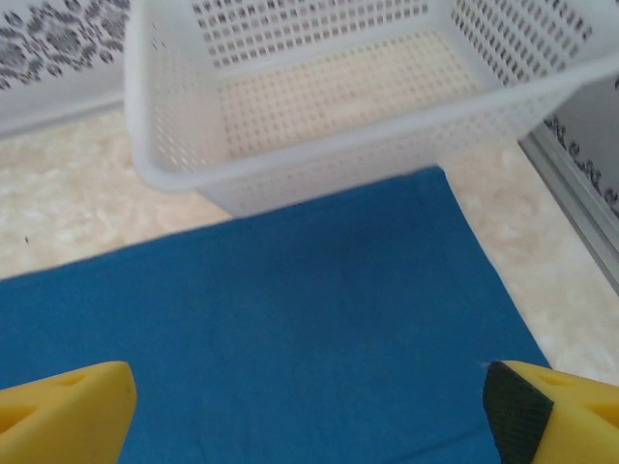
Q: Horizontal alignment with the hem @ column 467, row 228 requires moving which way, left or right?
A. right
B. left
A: A
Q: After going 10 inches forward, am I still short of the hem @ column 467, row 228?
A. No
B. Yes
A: A
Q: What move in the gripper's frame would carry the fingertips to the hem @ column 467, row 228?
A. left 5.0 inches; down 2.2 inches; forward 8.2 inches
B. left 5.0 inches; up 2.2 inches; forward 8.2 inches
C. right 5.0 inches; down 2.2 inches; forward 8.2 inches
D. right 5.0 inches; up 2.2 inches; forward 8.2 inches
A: C
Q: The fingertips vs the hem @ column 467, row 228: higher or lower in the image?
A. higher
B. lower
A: B
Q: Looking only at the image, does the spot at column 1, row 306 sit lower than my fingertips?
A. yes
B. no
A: B
